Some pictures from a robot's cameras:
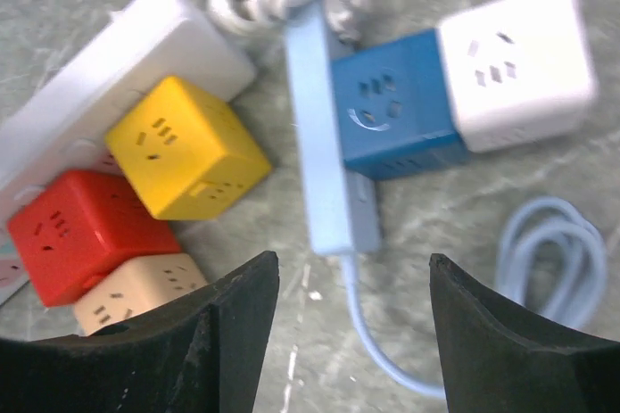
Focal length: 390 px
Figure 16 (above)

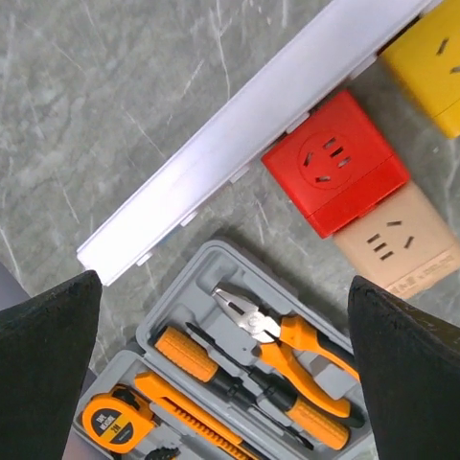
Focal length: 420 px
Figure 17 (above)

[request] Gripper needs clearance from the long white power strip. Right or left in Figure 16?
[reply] Right
